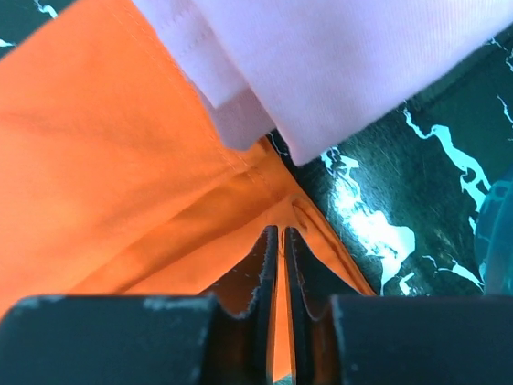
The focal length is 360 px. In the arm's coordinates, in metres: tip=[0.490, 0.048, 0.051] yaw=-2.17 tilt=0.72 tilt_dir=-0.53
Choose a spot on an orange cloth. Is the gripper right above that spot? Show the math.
Orange cloth: pixel (119, 195)
Spot straight below the gripper: (285, 217)
Gap right in the image ≈ -0.086 m
Gap up in the image ≈ 0.012 m
Image right, in the arm's axes = (cos(yaw), sin(yaw)) = (cos(-2.17), sin(-2.17)) = (-0.564, -0.826)
Image up, in the arm's axes = (-sin(yaw), cos(yaw)) = (0.826, -0.564)
Move = gap right × image right + gap up × image up = -0.086 × (-0.564, -0.826) + 0.012 × (0.826, -0.564) = (0.058, 0.064) m
Goal = tip + move = (0.490, 0.048) + (0.058, 0.064) = (0.548, 0.112) m
Length of the move = √(0.058² + 0.064²) = 0.086 m
Lined up (within 0.02 m)? 0.086 ≥ 0.02, so no
